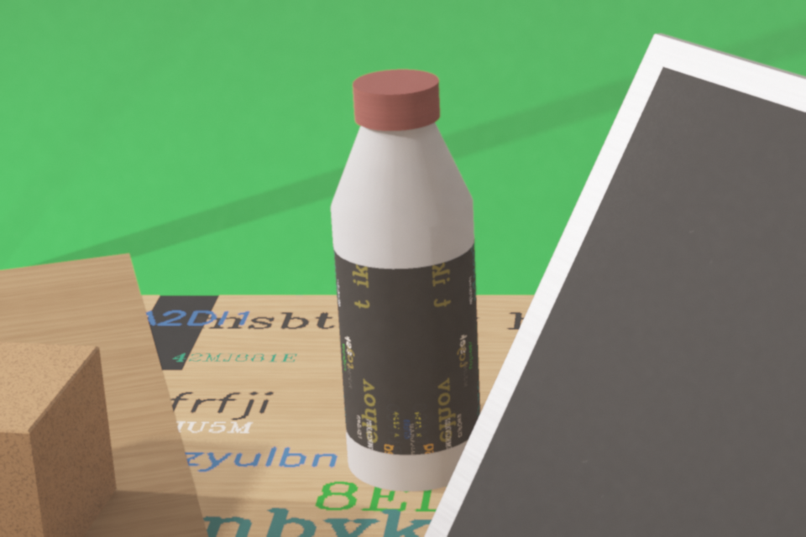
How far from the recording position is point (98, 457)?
2.188 feet

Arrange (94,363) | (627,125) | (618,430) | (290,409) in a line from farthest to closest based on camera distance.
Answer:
(290,409) > (94,363) > (627,125) > (618,430)

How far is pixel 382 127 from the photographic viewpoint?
63.4 centimetres

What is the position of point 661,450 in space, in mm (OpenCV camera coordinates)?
(68, 48, 488)

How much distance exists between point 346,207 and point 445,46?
2.830 metres

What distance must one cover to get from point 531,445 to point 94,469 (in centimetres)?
20.4

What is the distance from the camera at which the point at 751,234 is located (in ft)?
1.598

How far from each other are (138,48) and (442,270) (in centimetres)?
296.8

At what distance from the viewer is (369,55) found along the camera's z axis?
3.414 metres

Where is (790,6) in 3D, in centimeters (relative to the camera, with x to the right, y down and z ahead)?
(75.2, -50.9, 359.4)

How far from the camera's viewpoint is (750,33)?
3427 millimetres

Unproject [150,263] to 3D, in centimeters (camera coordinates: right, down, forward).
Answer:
(-34.3, -0.6, 252.0)

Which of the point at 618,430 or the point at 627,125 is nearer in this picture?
the point at 618,430

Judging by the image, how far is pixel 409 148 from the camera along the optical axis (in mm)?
637

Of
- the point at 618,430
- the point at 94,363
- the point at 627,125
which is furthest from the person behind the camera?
the point at 94,363

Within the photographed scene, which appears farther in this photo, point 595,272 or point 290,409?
point 290,409

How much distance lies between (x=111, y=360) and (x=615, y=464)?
0.346 m

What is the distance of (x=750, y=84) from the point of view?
504 mm

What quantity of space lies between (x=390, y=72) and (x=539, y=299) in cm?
14.4

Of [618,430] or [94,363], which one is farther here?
[94,363]

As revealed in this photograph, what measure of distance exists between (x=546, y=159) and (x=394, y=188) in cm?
221.5

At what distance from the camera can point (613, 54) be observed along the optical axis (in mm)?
3343

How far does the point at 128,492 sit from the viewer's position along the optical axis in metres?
0.684
